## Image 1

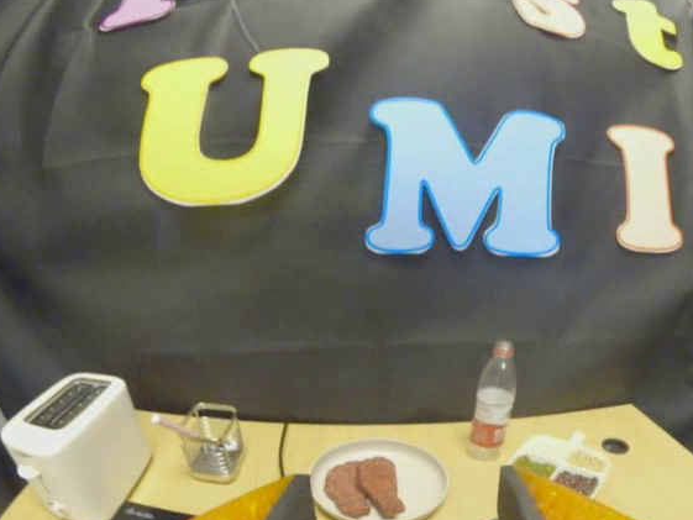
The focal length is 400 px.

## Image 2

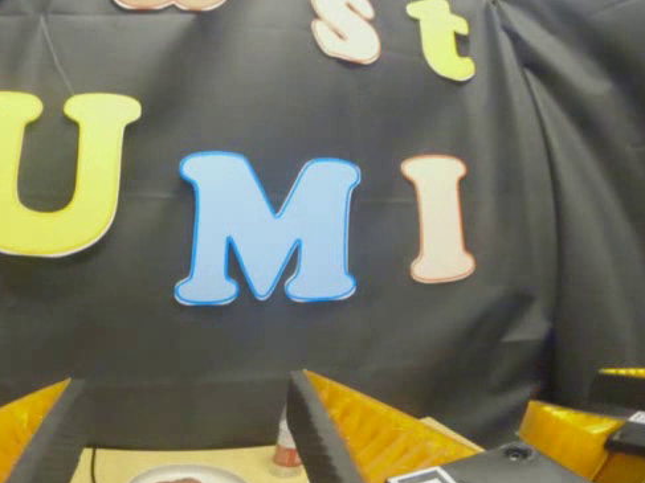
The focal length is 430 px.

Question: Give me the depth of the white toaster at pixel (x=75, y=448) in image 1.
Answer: It's roughly 36.4 centimeters from the lens.

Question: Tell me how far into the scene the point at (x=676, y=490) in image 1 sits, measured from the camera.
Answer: Estimated at 35.0 centimeters.

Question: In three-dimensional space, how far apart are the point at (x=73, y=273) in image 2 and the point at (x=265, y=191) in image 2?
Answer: approx 39.0 centimeters

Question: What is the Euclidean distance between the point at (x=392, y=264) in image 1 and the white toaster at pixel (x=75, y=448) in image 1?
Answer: ~58.3 centimeters

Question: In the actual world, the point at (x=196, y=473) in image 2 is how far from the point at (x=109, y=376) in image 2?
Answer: Estimated: 26.8 centimeters.

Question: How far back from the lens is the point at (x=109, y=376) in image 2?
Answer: The point at (x=109, y=376) in image 2 sits about 68.6 centimeters away.

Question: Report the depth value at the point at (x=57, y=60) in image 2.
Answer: Close to 61.5 centimeters.

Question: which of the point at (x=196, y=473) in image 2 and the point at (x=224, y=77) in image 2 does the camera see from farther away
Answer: The point at (x=224, y=77) in image 2 is farther.

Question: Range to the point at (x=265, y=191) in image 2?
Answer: About 78.1 centimeters from the camera.

